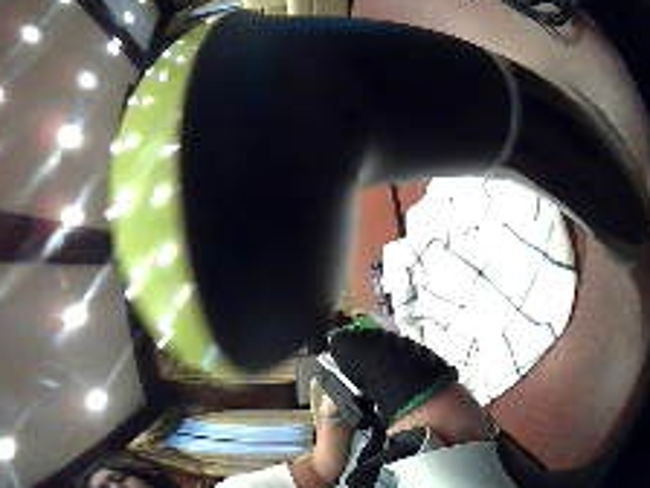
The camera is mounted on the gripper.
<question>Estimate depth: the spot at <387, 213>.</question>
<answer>545 mm.</answer>
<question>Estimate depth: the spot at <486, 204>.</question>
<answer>211 mm.</answer>
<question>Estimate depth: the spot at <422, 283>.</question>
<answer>274 mm.</answer>
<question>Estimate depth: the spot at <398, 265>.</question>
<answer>294 mm.</answer>
